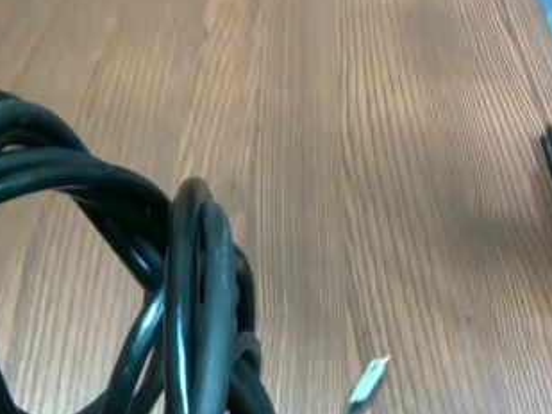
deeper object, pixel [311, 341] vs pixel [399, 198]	Pixel [399, 198].
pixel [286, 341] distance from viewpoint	46.7 cm.
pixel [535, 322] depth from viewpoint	50.7 cm.
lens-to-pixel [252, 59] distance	68.9 cm.
